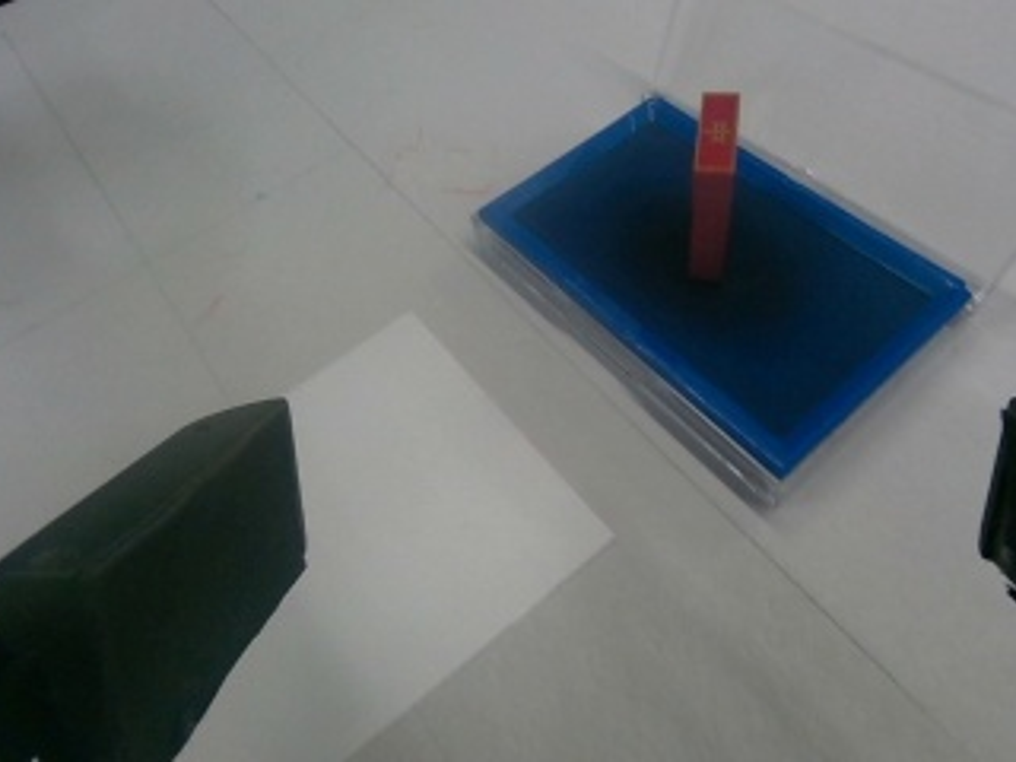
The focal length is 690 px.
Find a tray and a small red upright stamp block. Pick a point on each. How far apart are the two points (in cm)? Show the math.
Tray: at (760, 319), depth ≈ 19.9 cm
Small red upright stamp block: at (712, 182), depth ≈ 17.6 cm
Gap across the image ≈ 3.8 cm
Depth gap = 19.9 - 17.6 = 2.3 cm
Total distance = √(gap across the image² + depth gap²) = √(3.8² + 2.3²) = 4.4 cm
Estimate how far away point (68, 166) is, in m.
0.297
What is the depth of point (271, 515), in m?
0.083
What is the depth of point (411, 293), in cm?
23.8
